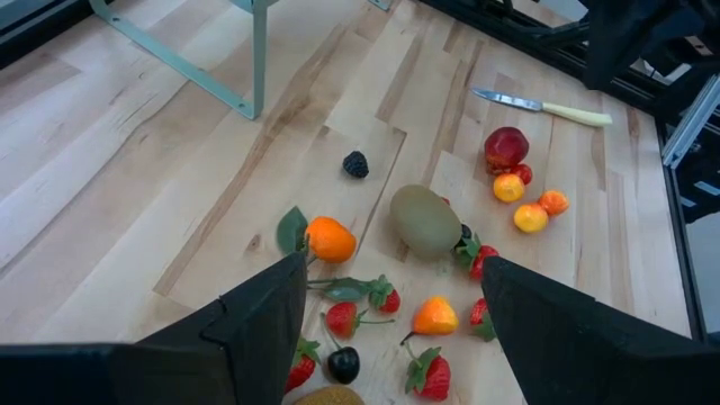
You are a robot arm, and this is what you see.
Q1. Someone directly in front of the camera, looking back at it, wants to face the red apple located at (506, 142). Should they turn left or right?
a) left b) right
A1. a)

Q2. Would pulling the red apple to the right bring it closer to the centre of the photo?
a) no b) yes
A2. a)

Q3. Looking from the camera, where would a wedge on the kiwi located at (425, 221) stop it from drifting sideways into the leaf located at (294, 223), right or left?
a) right b) left
A3. b)

Q4. If the leaf were turned to face away from the kiwi, which way would it face in the image, left or right?
a) right b) left
A4. b)

